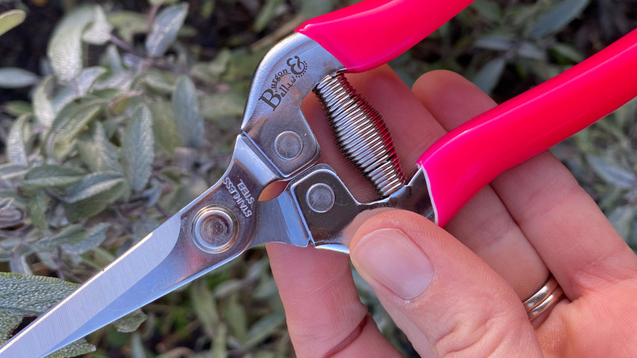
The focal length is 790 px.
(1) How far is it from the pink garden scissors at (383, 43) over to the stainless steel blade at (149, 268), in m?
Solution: It comes to 0.066 m.
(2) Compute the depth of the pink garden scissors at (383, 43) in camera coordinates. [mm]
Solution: The camera is 167 mm from the pink garden scissors at (383, 43).
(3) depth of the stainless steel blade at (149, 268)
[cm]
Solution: Close to 15.8 cm.
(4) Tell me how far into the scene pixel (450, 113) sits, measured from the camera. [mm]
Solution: 212 mm.
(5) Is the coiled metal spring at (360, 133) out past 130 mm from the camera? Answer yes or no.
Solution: yes
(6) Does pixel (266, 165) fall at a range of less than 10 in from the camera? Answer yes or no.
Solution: yes
